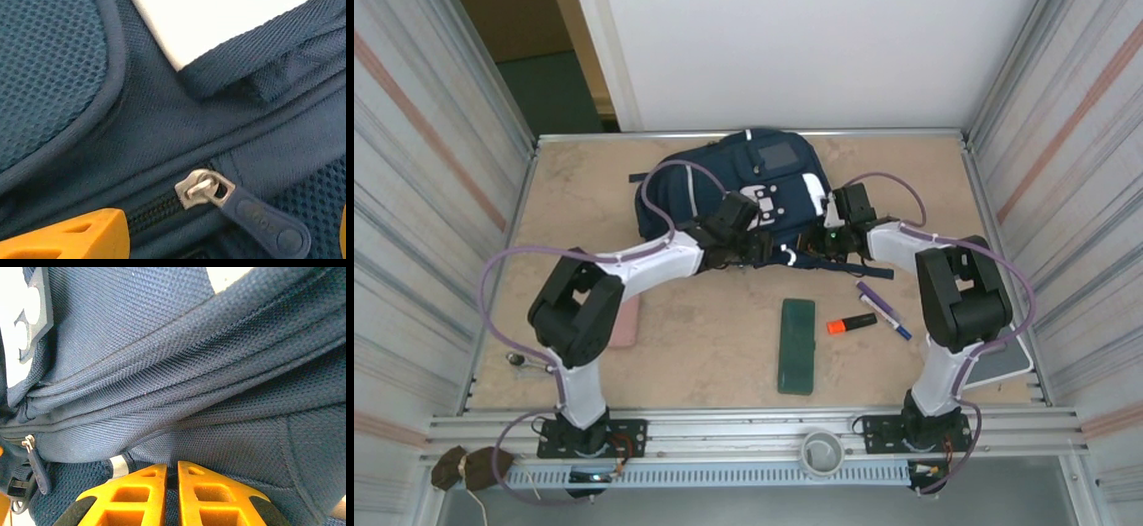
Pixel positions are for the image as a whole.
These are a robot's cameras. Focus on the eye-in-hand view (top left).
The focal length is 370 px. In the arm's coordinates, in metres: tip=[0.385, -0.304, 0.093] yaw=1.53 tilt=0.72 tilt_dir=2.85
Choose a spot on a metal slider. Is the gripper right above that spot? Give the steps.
Metal slider: pixel (204, 189)
Where the gripper would land: (224, 218)
Offset right in the picture ≈ -0.005 m
Offset up in the picture ≈ 0.008 m
Picture right, in the arm's axes = (cos(yaw), sin(yaw)) = (cos(1.53), sin(1.53)) = (0.041, 0.999)
Picture up, in the arm's axes = (-sin(yaw), cos(yaw)) = (-0.999, 0.041)
Move = offset right × picture right + offset up × picture up = -0.005 × (0.041, 0.999) + 0.008 × (-0.999, 0.041) = (-0.008, -0.005) m
Goal = tip + move = (0.385, -0.304) + (-0.008, -0.005) = (0.377, -0.309) m
Distance to move = √((-0.008)² + (-0.005)²) = 0.009 m
Lined up (within 0.02 m)? 0.009 < 0.02, so yes
